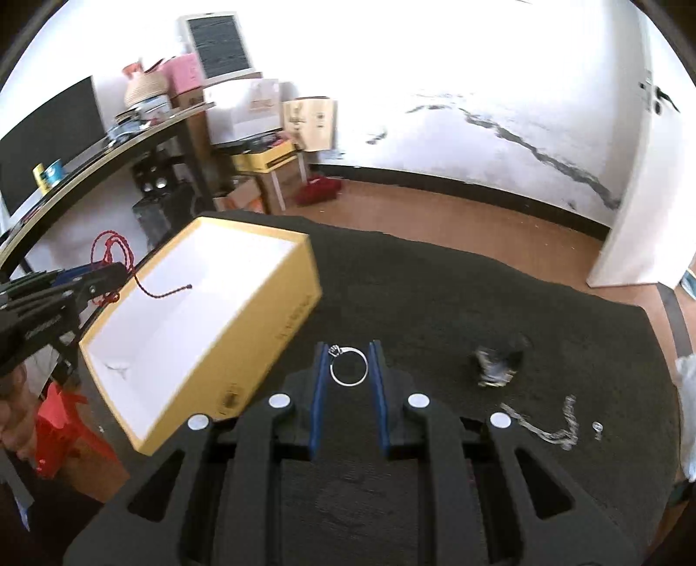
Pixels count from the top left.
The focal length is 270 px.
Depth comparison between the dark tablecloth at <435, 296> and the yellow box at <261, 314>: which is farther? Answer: The dark tablecloth.
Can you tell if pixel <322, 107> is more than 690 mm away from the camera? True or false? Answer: True.
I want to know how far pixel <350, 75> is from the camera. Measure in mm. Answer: 1184 mm.
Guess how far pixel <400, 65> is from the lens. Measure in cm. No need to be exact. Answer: 103 cm.
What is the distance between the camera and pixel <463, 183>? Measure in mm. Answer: 1370 mm.
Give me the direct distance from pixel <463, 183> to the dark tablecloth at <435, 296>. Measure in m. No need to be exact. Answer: 1.28 m.
